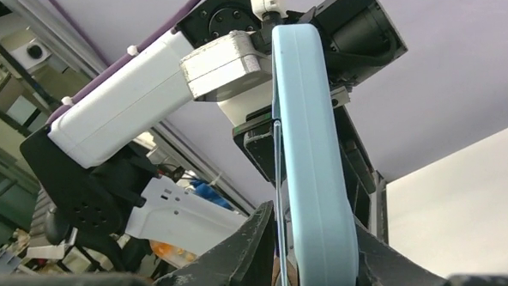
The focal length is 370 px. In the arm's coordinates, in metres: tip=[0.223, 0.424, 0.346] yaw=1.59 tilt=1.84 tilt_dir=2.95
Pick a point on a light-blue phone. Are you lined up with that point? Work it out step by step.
Light-blue phone: pixel (305, 131)
Spot straight below the gripper: below the picture
Offset right in the picture ≈ 0.030 m
Offset up in the picture ≈ -0.032 m, ignoring height (the point only appears above the landing spot because of the viewpoint)
Picture right, in the arm's axes = (cos(yaw), sin(yaw)) = (cos(1.59), sin(1.59)) = (-0.019, 1.000)
Picture up, in the arm's axes = (-sin(yaw), cos(yaw)) = (-1.000, -0.019)
Move = offset right × picture right + offset up × picture up = 0.030 × (-0.019, 1.000) + (-0.032) × (-1.000, -0.019) = (0.031, 0.031) m
New position = tip + move = (0.223, 0.424) + (0.031, 0.031) = (0.254, 0.455) m
Length of the move = √(0.031² + 0.031²) = 0.044 m
Lined up (within 0.02 m)? 0.044 ≥ 0.02, so no
